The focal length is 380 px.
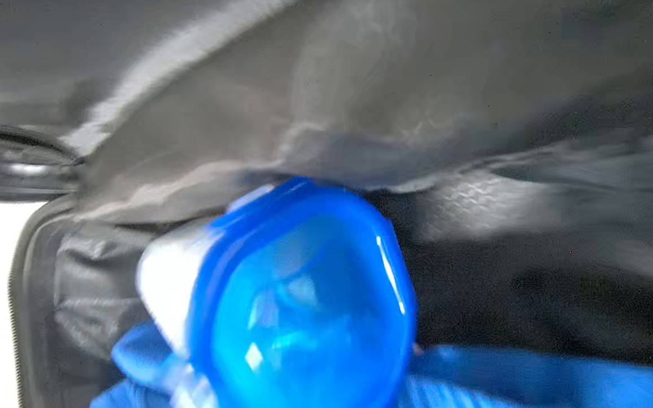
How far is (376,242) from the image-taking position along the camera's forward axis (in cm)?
13.3

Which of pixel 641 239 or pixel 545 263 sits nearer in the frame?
pixel 641 239

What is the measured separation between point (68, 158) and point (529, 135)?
24.2 cm

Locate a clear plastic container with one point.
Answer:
(306, 329)

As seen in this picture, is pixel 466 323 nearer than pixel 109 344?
Yes

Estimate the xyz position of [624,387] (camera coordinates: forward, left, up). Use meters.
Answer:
(0.105, -0.086, -0.050)

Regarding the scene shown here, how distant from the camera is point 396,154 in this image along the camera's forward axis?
0.317ft

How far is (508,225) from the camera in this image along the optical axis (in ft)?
0.479

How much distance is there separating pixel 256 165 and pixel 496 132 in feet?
0.211

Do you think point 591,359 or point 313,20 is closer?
point 313,20

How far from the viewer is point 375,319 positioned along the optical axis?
136 mm

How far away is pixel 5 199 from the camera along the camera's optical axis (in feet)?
0.766

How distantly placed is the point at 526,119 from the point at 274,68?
2.32 inches

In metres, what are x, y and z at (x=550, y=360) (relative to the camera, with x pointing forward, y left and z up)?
(0.119, -0.072, -0.048)

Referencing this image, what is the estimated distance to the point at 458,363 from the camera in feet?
0.434

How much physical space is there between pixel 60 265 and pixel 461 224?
0.775 ft

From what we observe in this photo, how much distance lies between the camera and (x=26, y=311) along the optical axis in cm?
22.9

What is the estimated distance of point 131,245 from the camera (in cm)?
23.7
